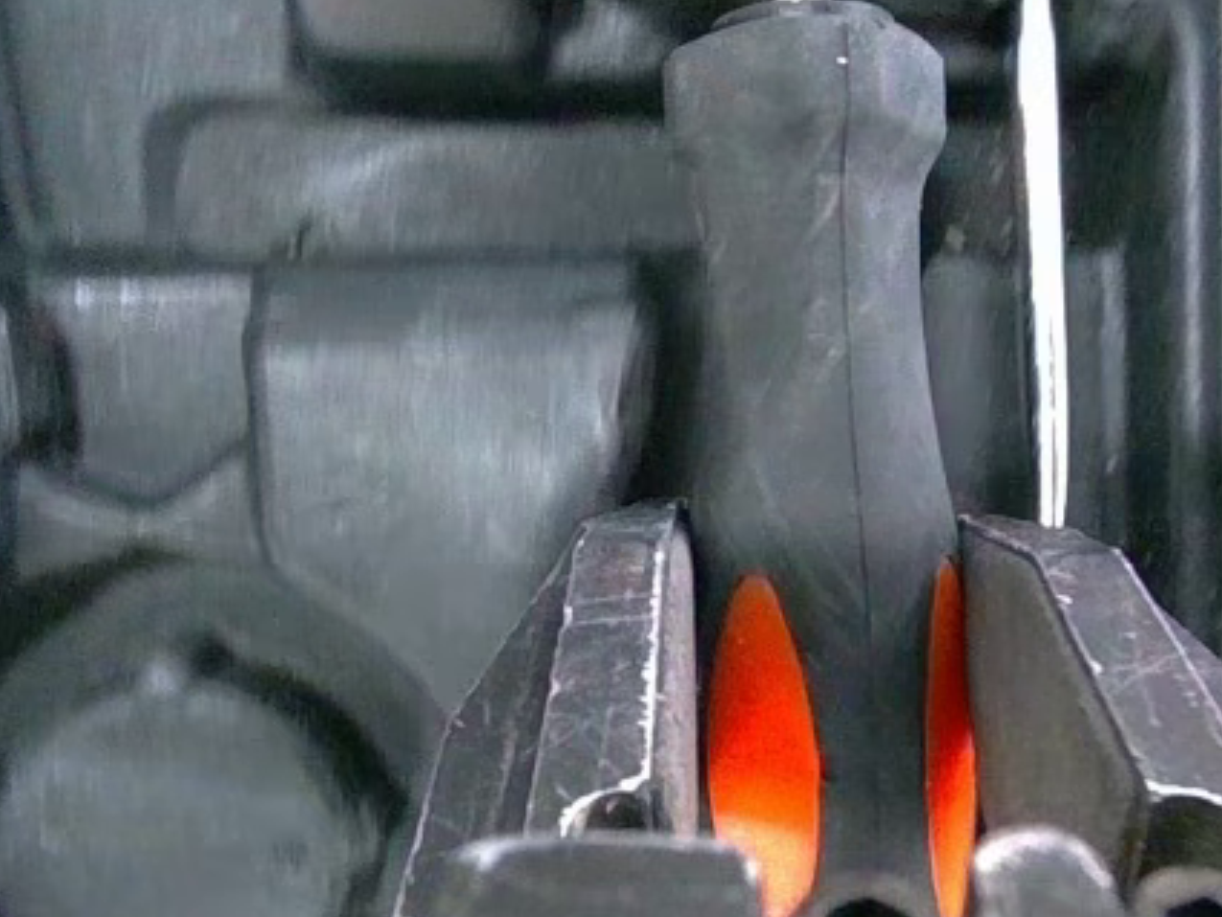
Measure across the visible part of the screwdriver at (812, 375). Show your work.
Actual size ≈ 1.9 cm
Edge pixels: (699, 382), (926, 369)
Apparent size = √((926 − 699)² + (382 − 369)²) = 227 px
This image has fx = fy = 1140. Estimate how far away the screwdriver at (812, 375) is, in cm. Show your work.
Distance = focal length × actual size ÷ apparent size = 1140 × 1.9 ÷ 227 = 9.5 cm
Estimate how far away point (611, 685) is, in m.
0.068
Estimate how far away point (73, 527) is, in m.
0.092
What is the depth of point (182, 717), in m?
0.092
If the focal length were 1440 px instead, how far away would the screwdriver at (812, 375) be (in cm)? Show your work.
Distance = focal length × actual size ÷ apparent size = 1440 × 1.9 ÷ 227 = 12.1 cm
